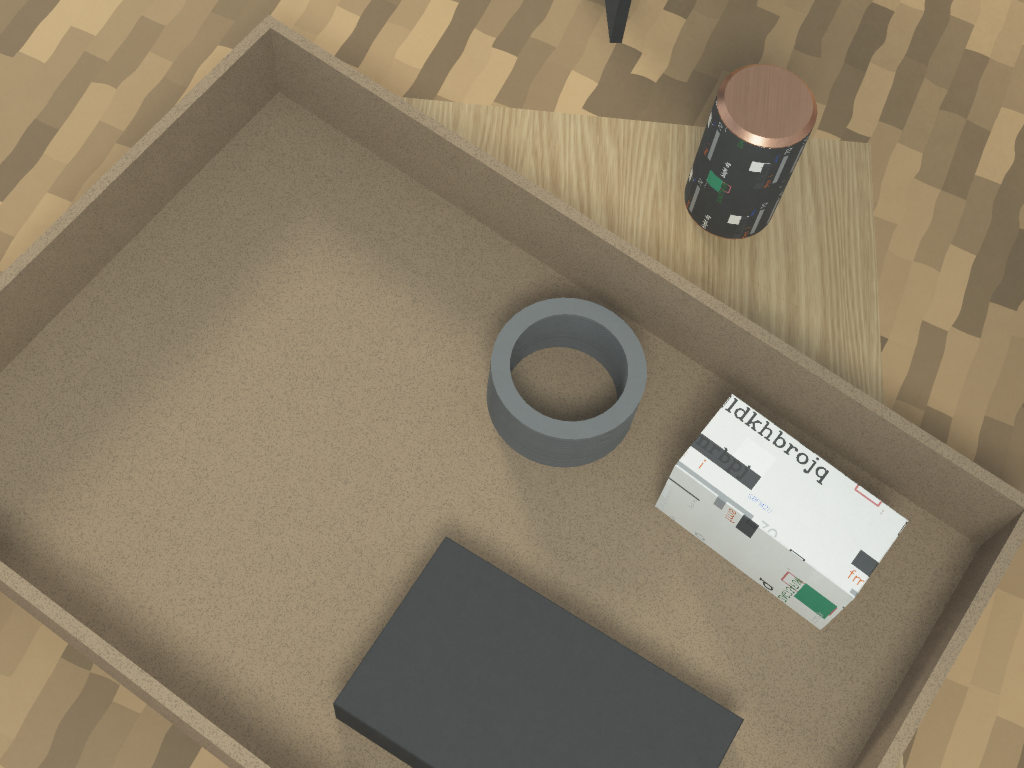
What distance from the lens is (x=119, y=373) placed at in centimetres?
91.1

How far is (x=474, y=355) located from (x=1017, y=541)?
1.191ft

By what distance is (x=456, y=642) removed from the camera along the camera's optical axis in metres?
0.809

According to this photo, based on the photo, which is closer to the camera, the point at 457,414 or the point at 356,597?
the point at 356,597

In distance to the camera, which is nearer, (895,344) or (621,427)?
(621,427)

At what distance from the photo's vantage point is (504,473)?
902 millimetres

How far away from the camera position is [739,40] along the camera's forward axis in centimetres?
107.0

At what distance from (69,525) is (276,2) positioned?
0.433 metres

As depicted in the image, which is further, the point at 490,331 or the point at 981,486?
the point at 490,331

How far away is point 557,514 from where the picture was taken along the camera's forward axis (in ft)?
2.929

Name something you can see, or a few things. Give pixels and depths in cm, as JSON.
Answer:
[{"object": "box", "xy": [779, 512], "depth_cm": 82.6}]

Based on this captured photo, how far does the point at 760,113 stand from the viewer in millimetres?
891

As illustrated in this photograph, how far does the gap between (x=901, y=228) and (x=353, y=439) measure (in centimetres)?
42.7

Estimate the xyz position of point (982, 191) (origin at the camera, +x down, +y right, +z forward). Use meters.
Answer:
(-0.143, 0.349, 1.028)

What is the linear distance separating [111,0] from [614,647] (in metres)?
0.615

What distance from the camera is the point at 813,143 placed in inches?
40.71

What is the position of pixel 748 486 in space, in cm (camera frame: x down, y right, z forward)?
(6.1, 14.2, 83.1)

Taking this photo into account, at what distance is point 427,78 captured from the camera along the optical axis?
103.3cm
